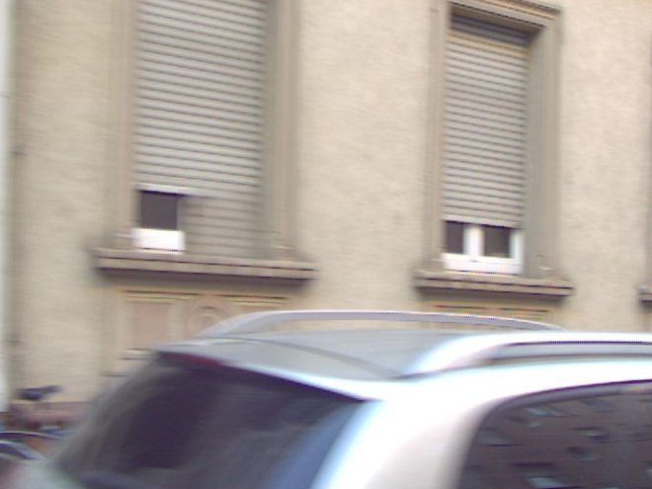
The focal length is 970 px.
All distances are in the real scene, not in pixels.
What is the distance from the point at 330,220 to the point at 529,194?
201cm

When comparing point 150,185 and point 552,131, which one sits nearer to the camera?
point 150,185

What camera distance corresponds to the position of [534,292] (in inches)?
308

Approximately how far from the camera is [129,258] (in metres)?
5.73

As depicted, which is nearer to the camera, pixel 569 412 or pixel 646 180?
pixel 569 412

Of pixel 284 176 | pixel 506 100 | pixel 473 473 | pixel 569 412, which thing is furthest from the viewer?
pixel 506 100

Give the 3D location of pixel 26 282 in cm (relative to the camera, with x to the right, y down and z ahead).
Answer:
(-173, 20, 546)

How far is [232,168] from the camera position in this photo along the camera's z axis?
6548mm

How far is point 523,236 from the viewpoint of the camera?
315 inches

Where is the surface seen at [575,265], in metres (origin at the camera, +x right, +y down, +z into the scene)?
(2.01, 0.18, 8.18)

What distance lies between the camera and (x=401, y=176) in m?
7.15

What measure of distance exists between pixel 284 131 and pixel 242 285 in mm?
1036

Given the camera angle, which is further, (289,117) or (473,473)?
(289,117)

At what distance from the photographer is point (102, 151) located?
5775mm

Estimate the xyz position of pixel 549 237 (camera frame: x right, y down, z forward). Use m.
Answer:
(1.76, -0.04, 7.99)

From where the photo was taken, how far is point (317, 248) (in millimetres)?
6686

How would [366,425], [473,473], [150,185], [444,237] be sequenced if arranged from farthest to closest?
1. [444,237]
2. [150,185]
3. [473,473]
4. [366,425]

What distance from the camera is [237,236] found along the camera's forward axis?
659 centimetres

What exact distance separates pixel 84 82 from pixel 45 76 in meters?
0.23

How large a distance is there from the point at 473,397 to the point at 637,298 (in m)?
6.69

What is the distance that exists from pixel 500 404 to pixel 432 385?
175 mm

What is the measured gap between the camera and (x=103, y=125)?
19.0ft

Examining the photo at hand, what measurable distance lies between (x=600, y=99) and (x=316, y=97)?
2856 mm
